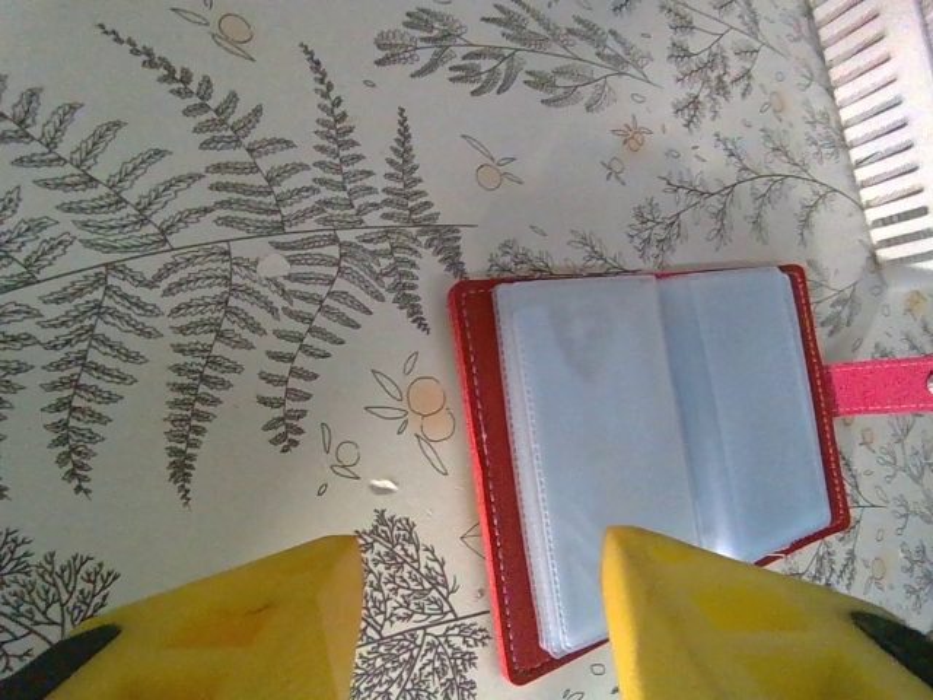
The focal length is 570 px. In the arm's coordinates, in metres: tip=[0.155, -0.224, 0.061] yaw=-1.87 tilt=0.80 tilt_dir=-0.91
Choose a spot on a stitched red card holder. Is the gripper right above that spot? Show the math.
Stitched red card holder: pixel (856, 387)
Spot straight below the gripper: (377, 527)
Offset right in the image ≈ 0.188 m
Offset up in the image ≈ 0.040 m
Image right, in the arm's axes = (cos(yaw), sin(yaw)) = (cos(-1.87), sin(-1.87)) = (-0.295, -0.956)
Image up, in the arm's axes = (-sin(yaw), cos(yaw)) = (0.956, -0.295)
Move = offset right × image right + offset up × image up = 0.188 × (-0.295, -0.956) + 0.040 × (0.956, -0.295) = (-0.017, -0.192) m
New position = tip + move = (0.155, -0.224) + (-0.017, -0.192) = (0.138, -0.416) m
Length of the move = √((-0.017)² + (-0.192)²) = 0.193 m
Lined up (within 0.02 m)? 0.193 ≥ 0.02, so no
